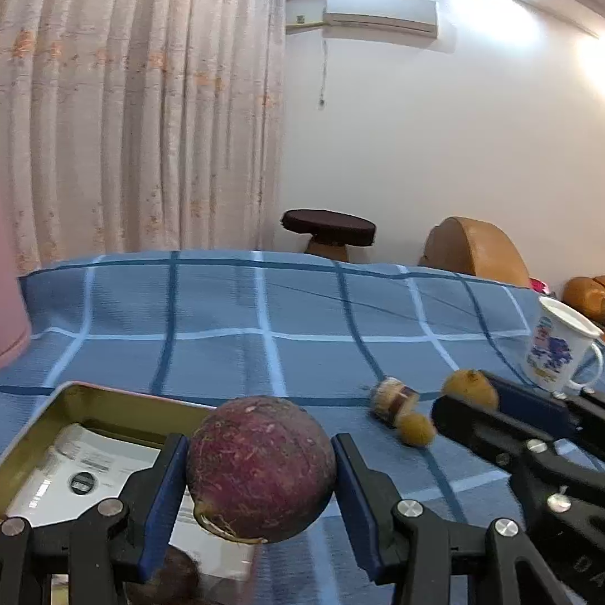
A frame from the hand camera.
> Suppose two copies of the small yellow fruit at pixel (416, 429) slid sideways at the same speed in opposite directions. Which way, right or left, is the one that exits the photo last going?
left
> Which direction should the small yellow fruit at pixel (416, 429) be pushed, toward the camera or away from the camera, so it ends up the same distance from the lens as the round purple fruit at pixel (262, 477)?
toward the camera
> If I crop a thin strip at a time from the right side, which of the small yellow fruit at pixel (416, 429) or the round purple fruit at pixel (262, 477) stays in the picture longer?
the round purple fruit
